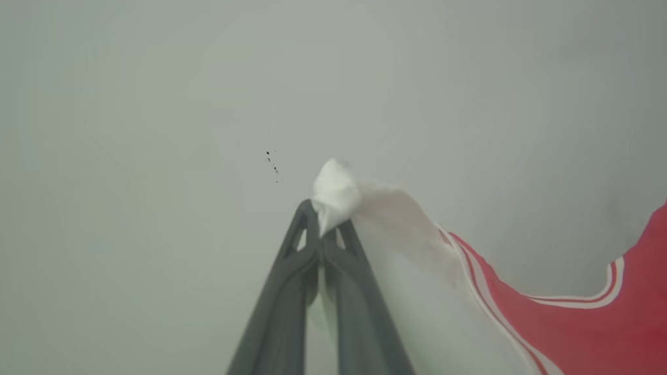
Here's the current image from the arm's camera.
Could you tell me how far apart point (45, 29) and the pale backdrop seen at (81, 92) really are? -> 8.4 cm
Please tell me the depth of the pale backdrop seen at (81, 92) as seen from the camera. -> 37.6 cm
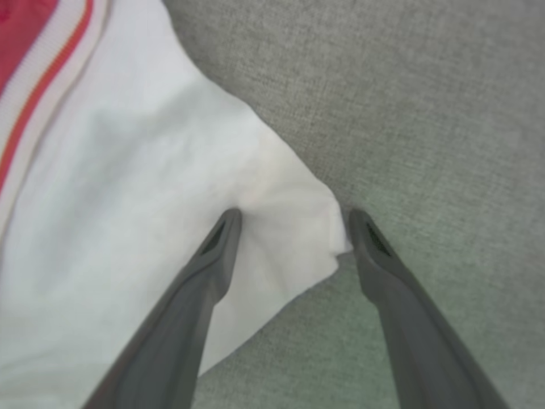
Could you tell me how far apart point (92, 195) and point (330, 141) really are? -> 8.2 cm
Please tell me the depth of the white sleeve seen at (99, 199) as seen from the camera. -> 9.7 cm
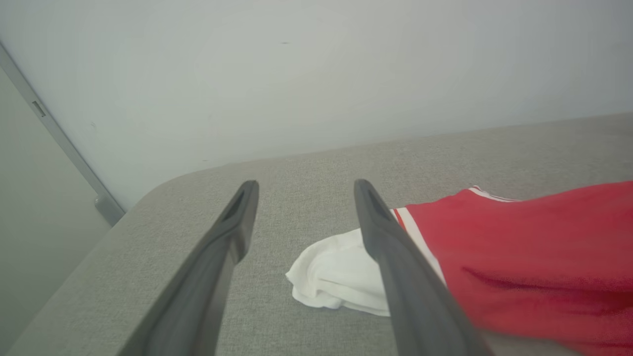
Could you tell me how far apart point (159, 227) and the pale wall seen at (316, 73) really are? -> 38.3 cm
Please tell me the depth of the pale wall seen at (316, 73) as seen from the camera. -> 48.9 cm
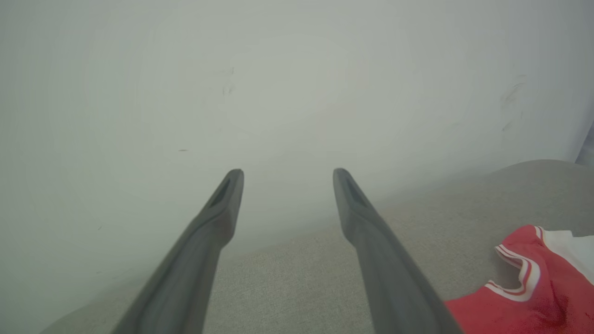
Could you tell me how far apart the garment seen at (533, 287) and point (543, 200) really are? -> 24.1 cm
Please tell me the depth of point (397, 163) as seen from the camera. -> 56.8 cm
